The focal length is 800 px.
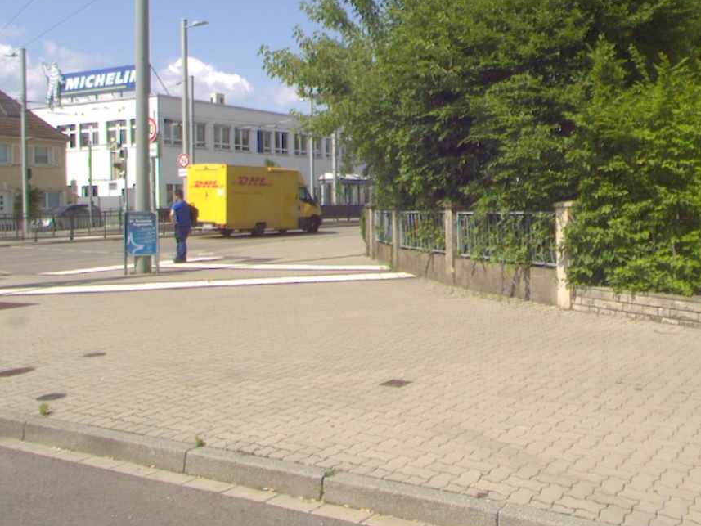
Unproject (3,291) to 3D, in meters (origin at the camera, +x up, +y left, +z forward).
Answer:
(-0.43, 5.72, 14.00)

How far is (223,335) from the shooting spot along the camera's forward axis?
8732 millimetres

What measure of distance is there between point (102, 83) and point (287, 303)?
62804 mm

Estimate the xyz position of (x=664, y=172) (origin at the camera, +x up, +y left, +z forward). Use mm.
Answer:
(919, -3348, 8250)

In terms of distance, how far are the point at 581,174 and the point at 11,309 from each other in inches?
308

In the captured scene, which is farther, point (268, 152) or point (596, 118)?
point (268, 152)

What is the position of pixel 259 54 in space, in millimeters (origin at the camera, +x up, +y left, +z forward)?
(3937, 1757, 15710)

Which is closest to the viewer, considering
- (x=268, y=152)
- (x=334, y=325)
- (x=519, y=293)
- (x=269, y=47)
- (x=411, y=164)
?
(x=334, y=325)

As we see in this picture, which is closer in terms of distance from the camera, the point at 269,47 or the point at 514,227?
the point at 514,227

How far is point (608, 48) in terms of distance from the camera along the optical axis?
928cm

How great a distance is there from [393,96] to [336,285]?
3.13 m

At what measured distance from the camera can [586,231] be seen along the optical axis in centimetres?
898

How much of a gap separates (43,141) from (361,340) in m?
53.4

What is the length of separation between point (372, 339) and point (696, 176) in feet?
11.9

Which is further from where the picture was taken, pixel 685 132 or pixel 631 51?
pixel 631 51

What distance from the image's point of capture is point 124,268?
1881 cm

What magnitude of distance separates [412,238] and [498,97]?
4690 millimetres

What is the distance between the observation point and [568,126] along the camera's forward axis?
984cm

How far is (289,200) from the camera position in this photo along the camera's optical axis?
35.1 meters

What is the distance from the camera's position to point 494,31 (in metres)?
10.5

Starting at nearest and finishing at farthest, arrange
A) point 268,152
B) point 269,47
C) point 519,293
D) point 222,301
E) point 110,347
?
1. point 110,347
2. point 519,293
3. point 222,301
4. point 269,47
5. point 268,152

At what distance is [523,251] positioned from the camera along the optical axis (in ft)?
33.9

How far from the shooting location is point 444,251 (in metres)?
13.0
